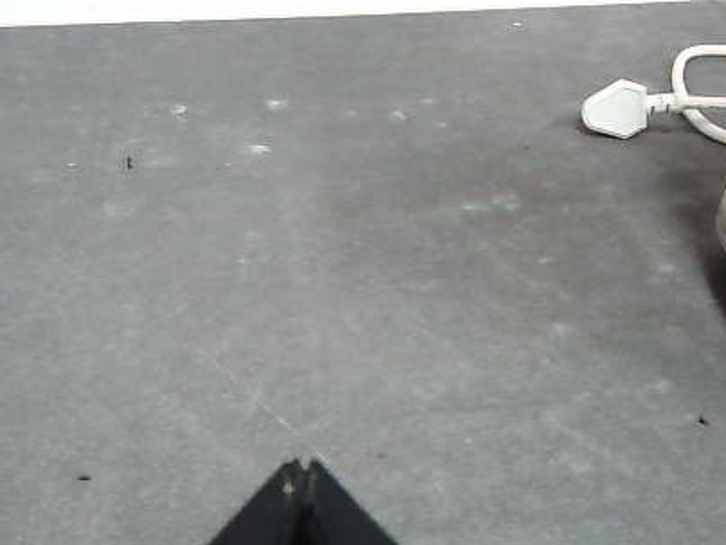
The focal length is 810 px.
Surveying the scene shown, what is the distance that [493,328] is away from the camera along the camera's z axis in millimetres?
338

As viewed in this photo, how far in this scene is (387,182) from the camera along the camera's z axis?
44.6cm

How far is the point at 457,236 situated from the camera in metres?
0.400

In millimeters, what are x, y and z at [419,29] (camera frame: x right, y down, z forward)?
(44, -192, 668)

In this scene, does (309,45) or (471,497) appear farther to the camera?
(309,45)

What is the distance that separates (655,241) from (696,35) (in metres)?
0.342

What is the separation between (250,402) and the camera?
292mm

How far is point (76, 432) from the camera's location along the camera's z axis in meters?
0.273

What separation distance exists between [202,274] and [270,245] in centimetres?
3.9

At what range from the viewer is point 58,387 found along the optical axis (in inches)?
11.52

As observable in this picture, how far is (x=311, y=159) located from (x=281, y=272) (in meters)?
0.119

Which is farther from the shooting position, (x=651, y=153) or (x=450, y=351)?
(x=651, y=153)

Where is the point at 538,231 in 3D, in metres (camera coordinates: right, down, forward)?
(0.085, -0.020, 0.407)

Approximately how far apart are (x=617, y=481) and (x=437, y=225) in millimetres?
171

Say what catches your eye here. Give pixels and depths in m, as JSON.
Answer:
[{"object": "white plug", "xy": [615, 107], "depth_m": 0.512}]

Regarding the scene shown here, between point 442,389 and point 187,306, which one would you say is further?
point 187,306

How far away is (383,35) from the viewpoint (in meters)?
0.656

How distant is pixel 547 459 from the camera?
0.277 m
